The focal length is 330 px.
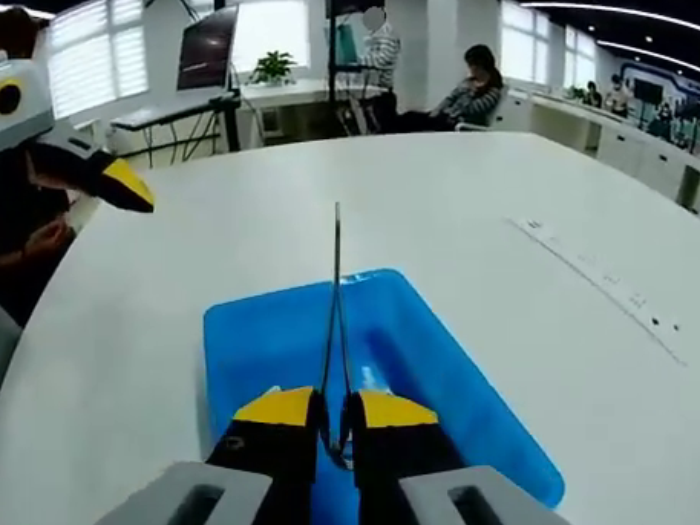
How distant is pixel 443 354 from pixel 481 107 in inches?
83.01

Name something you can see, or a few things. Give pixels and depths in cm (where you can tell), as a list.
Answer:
- blue container (261, 360): 19.1 cm
- tweezers (339, 302)

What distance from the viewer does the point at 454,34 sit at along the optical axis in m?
3.199

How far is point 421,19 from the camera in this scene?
11.958 ft

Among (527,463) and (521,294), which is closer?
(527,463)

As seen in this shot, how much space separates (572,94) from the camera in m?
3.856

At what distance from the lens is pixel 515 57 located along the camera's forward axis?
3.971 metres

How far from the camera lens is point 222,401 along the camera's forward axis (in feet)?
0.440

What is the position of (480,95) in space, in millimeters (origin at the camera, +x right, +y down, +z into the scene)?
(856, -1068, 1780)

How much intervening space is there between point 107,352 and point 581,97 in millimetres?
6049

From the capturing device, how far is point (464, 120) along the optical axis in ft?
6.254

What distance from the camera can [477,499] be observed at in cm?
4.9

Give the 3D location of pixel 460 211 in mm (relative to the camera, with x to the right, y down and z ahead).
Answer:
(139, -63, 389)

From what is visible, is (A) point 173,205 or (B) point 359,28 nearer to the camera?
(A) point 173,205

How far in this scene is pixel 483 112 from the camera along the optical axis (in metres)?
1.827

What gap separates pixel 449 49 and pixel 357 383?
443.1 cm

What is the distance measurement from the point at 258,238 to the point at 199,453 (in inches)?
9.31

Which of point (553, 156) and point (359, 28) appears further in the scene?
point (359, 28)
